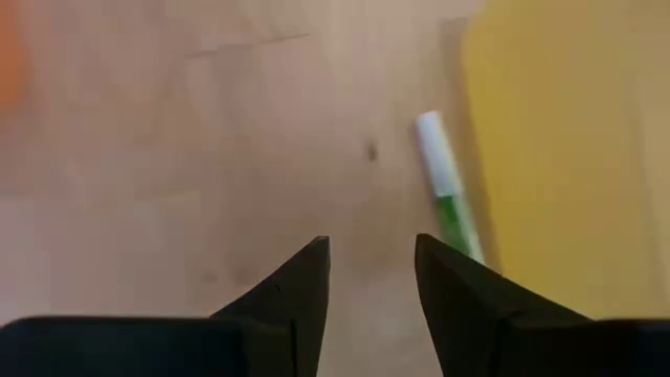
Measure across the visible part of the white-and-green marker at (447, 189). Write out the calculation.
Actual size ≈ 1.2 cm
Endpoints: (433, 194), (463, 185)
Size in pixels = √((463 − 433)² + (194 − 185)²) = 31 px
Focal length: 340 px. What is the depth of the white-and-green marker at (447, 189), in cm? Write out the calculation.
Depth = focal length × actual size ÷ size in pixels = 340 × 1.2 ÷ 31 = 13.2 cm
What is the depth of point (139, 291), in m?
0.118
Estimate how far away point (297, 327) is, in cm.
6.0
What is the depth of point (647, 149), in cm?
13.6
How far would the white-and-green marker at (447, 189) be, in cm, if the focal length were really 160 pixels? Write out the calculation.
Depth = focal length × actual size ÷ size in pixels = 160 × 1.2 ÷ 31 = 6.2 cm
